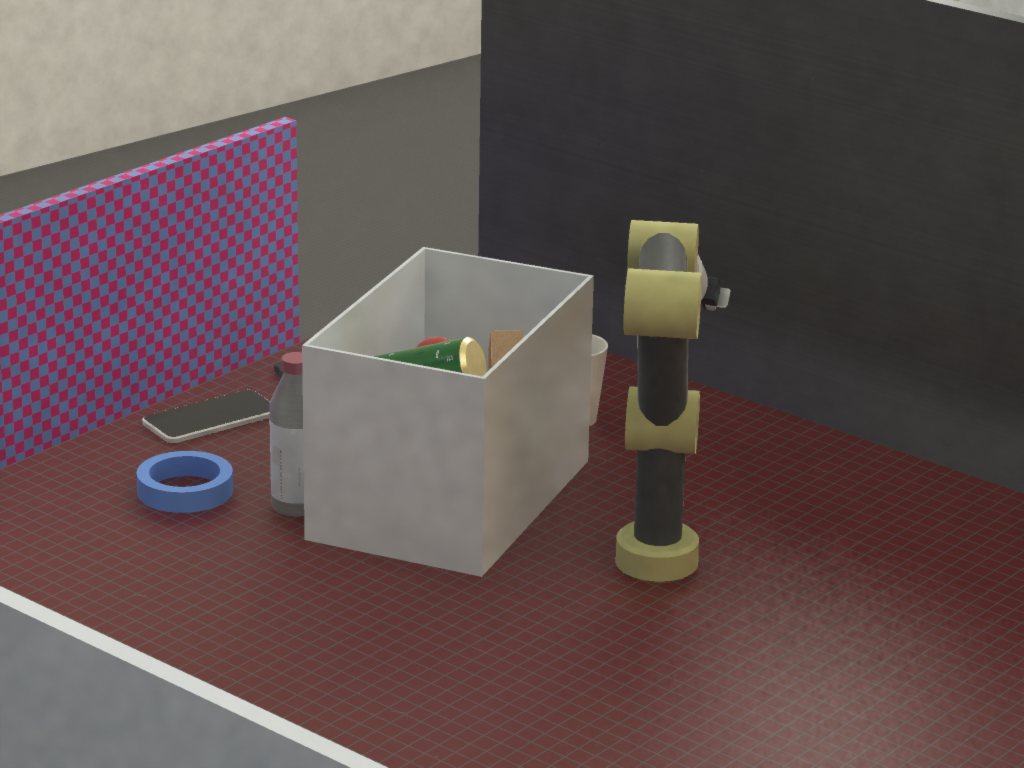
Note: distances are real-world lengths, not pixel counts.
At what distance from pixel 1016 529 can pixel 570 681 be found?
584 millimetres

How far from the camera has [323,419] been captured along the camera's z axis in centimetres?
302.5

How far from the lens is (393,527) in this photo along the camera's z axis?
304.2 cm

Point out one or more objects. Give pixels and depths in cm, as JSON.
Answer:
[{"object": "phone", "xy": [208, 416], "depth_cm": 334.7}]

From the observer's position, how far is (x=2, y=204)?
20.882 feet

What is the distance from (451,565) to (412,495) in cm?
8.3

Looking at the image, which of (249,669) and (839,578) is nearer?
(249,669)

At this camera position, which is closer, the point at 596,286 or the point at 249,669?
the point at 249,669

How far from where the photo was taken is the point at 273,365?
350.1cm

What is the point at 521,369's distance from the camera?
3.027m

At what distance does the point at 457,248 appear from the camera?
6.174 m

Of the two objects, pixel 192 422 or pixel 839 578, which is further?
pixel 192 422

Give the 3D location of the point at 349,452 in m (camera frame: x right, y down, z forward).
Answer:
(-0.165, 0.070, 3.028)

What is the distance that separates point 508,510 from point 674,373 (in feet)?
0.891

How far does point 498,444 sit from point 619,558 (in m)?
0.172

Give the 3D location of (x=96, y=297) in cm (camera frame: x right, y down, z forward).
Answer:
(-50.3, -10.5, 360.4)

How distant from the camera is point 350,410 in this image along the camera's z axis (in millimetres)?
3008

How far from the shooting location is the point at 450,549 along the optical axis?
9.924 ft
